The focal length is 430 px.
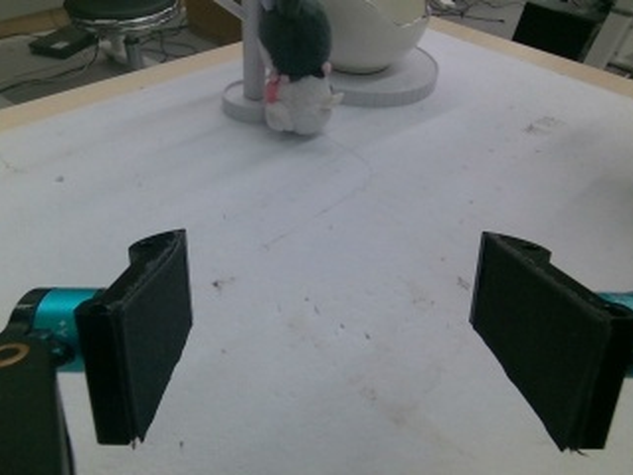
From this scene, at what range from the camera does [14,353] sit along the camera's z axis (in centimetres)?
6.2

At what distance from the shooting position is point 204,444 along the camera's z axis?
0.182 m

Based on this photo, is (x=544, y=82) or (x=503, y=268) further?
(x=544, y=82)

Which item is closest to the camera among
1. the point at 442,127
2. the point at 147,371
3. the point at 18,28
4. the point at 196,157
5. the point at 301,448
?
the point at 147,371

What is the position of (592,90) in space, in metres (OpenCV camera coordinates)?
(0.303, -0.162, 0.489)

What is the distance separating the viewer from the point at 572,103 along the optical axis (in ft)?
1.504

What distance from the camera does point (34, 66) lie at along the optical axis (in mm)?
1734

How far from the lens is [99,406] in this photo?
0.229ft

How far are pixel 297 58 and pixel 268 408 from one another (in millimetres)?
247

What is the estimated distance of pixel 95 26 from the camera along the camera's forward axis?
1.075 meters

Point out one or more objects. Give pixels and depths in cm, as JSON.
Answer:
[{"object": "toy", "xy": [297, 60], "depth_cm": 32.3}]

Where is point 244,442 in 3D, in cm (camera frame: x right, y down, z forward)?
(-3.1, 8.9, 18.4)

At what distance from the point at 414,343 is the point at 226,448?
0.353 feet

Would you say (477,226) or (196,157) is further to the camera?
(196,157)

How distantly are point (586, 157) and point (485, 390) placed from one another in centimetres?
26.7

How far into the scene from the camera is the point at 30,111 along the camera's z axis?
1.284 ft

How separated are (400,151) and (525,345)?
0.293 meters

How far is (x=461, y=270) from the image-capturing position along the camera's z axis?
0.890 ft
